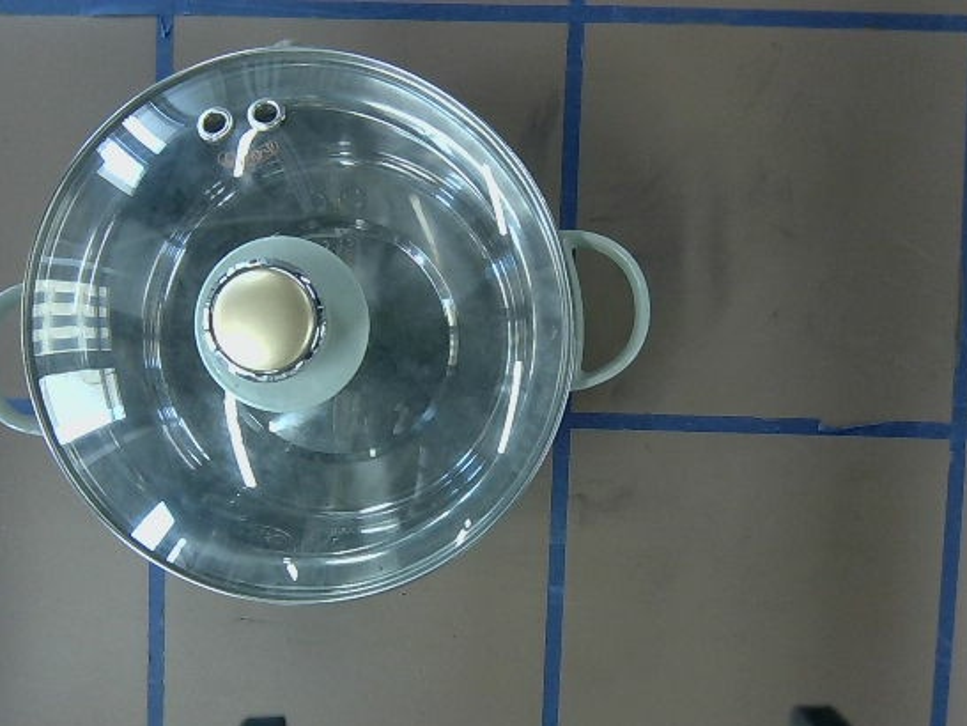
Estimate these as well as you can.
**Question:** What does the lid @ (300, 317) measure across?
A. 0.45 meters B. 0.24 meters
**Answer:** B. 0.24 meters

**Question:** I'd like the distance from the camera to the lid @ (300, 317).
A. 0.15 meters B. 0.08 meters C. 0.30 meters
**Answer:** C. 0.30 meters

